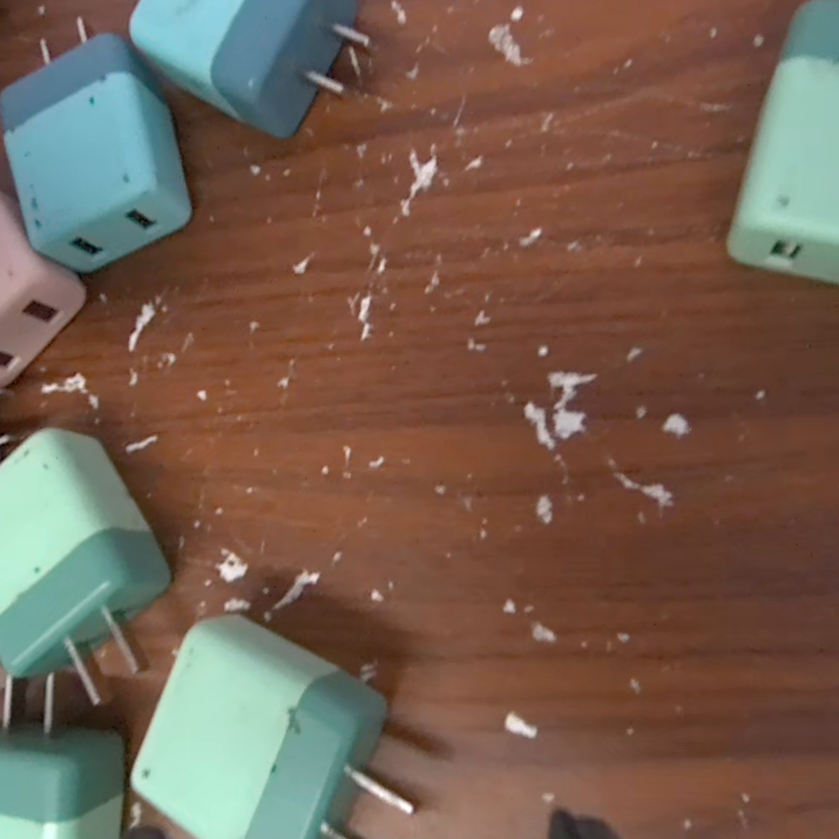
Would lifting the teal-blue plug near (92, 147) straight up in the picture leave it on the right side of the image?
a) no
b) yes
a) no

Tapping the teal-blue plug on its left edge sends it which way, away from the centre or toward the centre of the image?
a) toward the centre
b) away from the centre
a) toward the centre

